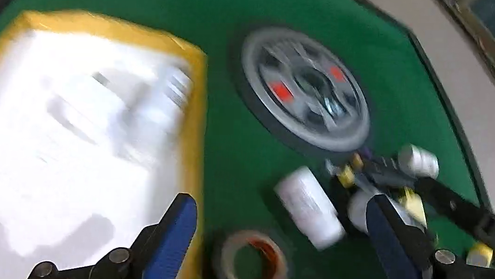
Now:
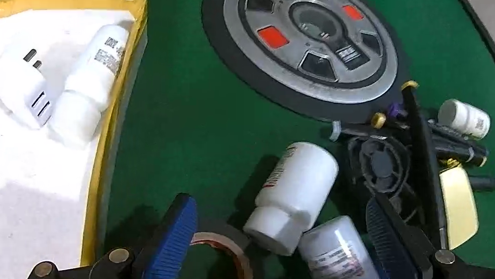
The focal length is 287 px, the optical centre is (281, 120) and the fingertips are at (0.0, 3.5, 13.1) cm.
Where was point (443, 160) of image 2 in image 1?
[404, 193]
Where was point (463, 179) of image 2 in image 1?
[419, 206]
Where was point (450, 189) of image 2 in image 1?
[410, 213]
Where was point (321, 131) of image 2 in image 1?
[317, 167]
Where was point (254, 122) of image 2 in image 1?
[272, 157]
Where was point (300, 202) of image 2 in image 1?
[310, 218]
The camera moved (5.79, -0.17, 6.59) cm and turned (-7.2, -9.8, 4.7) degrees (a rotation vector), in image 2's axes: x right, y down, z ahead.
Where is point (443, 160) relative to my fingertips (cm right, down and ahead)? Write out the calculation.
Match in image 1: (404, 193)
Lens distortion: too large to triangulate
Estimated depth: about 22.1 cm
Right of the camera: about 14.2 cm
Down from the camera: about 3.5 cm
From the fingertips = (right, down, depth) - fingertips = (14.2, 3.5, 22.1) - (0.0, 3.5, 13.1) = (14.2, 0.0, 9.0) cm
Between the fingers? no
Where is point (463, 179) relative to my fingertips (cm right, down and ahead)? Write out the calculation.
Match in image 1: (419, 206)
Lens distortion: too large to triangulate
Estimated depth: about 19.4 cm
Right of the camera: about 14.7 cm
Down from the camera: about 4.7 cm
From the fingertips = (right, down, depth) - fingertips = (14.7, 4.7, 19.4) - (0.0, 3.5, 13.1) = (14.7, 1.2, 6.3) cm
Between the fingers? no
